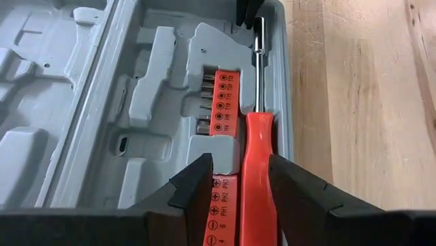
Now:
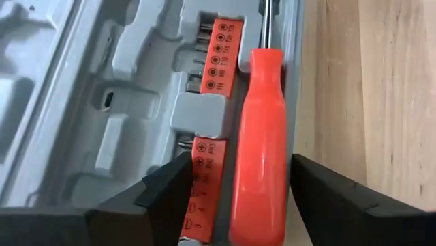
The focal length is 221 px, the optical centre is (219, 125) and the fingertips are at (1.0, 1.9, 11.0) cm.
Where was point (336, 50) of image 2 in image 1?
[309, 117]
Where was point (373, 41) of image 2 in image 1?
[339, 110]
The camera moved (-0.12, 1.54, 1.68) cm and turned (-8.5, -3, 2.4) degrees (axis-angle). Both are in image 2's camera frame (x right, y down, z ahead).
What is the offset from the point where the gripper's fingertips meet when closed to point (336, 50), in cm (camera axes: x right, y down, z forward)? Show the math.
Match in image 1: (309, 117)
Lens distortion: small
Corrected for the turn = (309, 117) rotated by (8.5, 3, -2.4) degrees = (323, 79)
Parallax in y = 79 - 50 = 29 px
Pixels from centre = 79 - 125 = -46 px
Depth = (focal length * move down - pixels from centre * move ahead) / parallax = (221 * 1.54 - (-46) * 1.68) / 29 = (340.34 - (-77.28)) / 29 = 417.62 / 29 = 14.4 cm
Right of the camera = (x - centre x) * depth / focal length = (336 - 219) * 14.4 / 221 = 7.6 cm
Down from the camera = (y - centre y) * depth / focal length = (50 - 125) * 14.4 / 221 = -4.9 cm
Offset = (right, down, depth) - fingertips = (7.6, -4.9, 14.4) - (1.0, 1.9, 11.0) = (6.6, -6.8, 3.4) cm
Between the fingers? no
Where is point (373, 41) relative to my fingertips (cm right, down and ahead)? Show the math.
Match in image 1: (339, 110)
Lens distortion: small
Corrected for the turn = (339, 110) rotated by (8.5, 3, -2.4) degrees = (356, 70)
Parallax in y = 70 - 41 = 29 px
Pixels from centre = 70 - 125 = -55 px
Depth = (focal length * move down - pixels from centre * move ahead) / parallax = (221 * 1.54 - (-55) * 1.68) / 29 = (340.34 - (-92.4)) / 29 = 432.74 / 29 = 14.9 cm
Right of the camera = (x - centre x) * depth / focal length = (373 - 219) * 14.9 / 221 = 10.4 cm
Down from the camera = (y - centre y) * depth / focal length = (41 - 125) * 14.9 / 221 = -5.7 cm
Offset = (right, down, depth) - fingertips = (10.4, -5.7, 14.9) - (1.0, 1.9, 11.0) = (9.4, -7.6, 3.9) cm
Between the fingers? no
